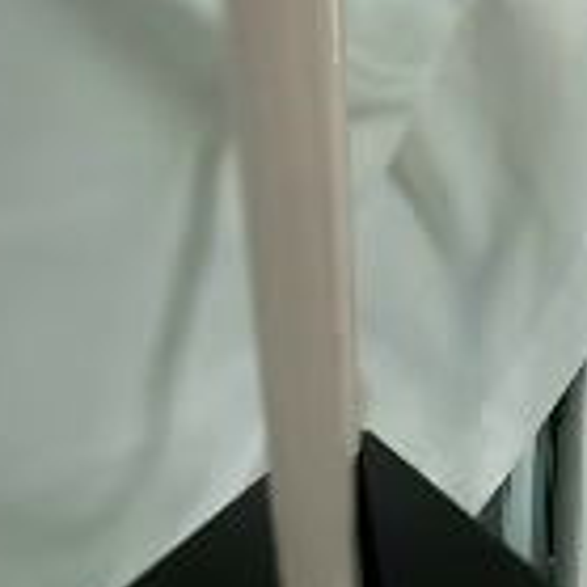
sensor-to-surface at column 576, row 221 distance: 29.6 centimetres
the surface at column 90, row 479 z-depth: 26.9 centimetres
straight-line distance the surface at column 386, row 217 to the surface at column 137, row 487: 10.3 centimetres
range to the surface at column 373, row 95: 29.1 centimetres
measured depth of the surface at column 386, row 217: 29.1 centimetres
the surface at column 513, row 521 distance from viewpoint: 29.1 centimetres
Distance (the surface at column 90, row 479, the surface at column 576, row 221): 15.6 centimetres
